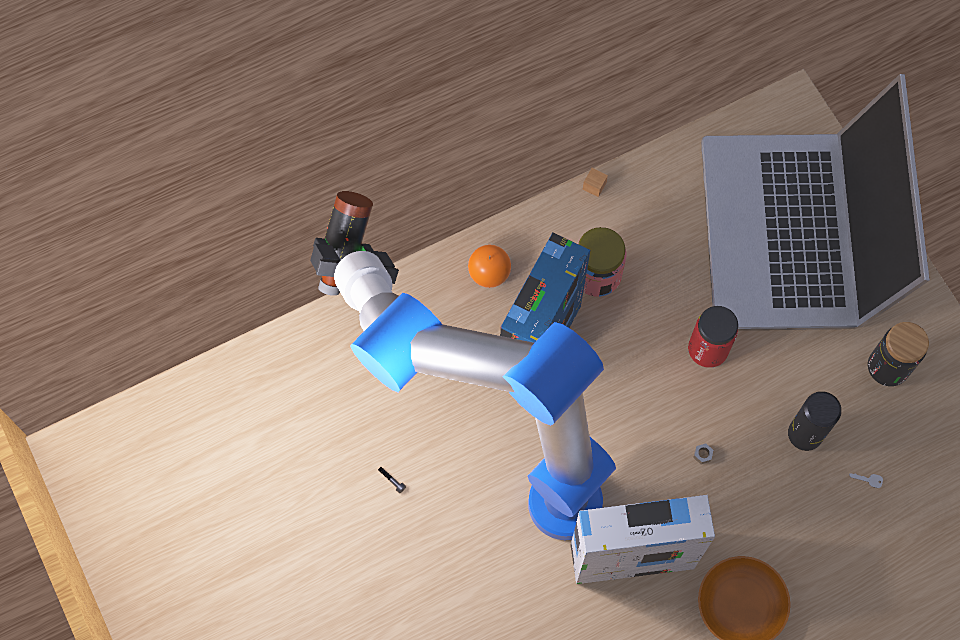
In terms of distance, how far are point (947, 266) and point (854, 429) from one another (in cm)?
92.1

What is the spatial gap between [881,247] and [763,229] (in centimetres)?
19.3

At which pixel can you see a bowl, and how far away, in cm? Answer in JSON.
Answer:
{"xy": [744, 600], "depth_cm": 226.2}

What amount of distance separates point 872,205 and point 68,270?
1.612 meters

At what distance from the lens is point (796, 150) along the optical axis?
2498mm

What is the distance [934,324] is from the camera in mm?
2411

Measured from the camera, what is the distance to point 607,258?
233.5cm

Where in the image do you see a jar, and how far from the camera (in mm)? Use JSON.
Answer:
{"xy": [603, 260], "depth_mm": 2334}

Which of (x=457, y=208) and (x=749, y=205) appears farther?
(x=457, y=208)

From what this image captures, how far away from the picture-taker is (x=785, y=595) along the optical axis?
2241 millimetres

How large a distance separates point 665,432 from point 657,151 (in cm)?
46.5

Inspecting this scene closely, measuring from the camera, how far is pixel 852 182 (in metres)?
2.446

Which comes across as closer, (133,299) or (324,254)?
(324,254)

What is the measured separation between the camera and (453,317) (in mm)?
2415

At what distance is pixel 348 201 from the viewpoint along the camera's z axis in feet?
6.813

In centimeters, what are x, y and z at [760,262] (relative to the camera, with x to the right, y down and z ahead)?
(43.3, -8.9, 243.3)

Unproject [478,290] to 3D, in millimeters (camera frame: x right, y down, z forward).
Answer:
(-2, -45, 2430)

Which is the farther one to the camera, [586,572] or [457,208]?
[457,208]

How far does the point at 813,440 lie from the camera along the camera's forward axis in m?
2.285
